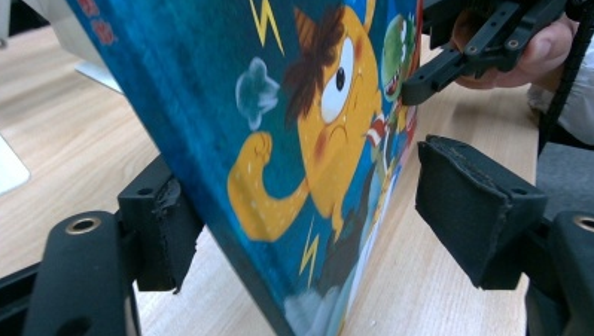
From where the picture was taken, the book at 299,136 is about 91 millimeters away.
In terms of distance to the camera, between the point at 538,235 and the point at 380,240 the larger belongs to the point at 380,240.
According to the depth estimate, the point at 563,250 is 62 millimeters from the camera.
